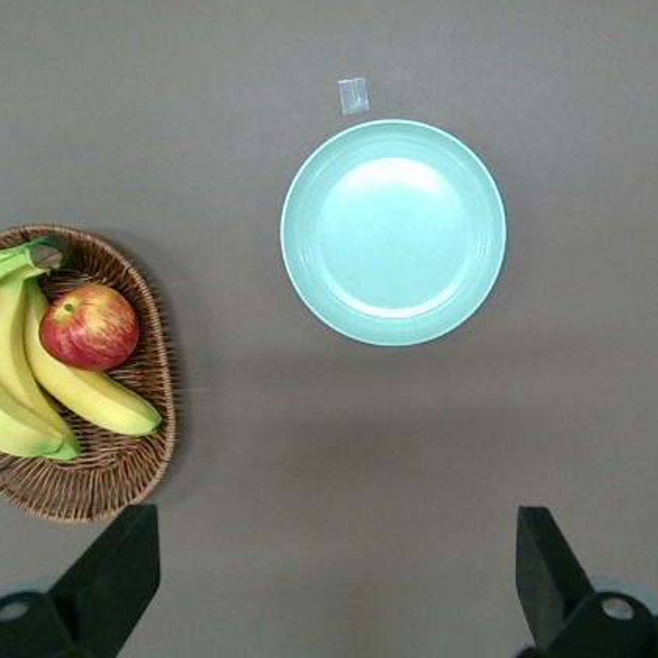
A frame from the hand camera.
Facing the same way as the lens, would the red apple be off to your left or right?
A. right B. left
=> B.
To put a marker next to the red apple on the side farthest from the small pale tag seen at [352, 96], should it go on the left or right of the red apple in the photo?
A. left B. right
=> A.
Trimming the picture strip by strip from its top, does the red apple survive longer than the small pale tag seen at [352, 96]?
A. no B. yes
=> B.
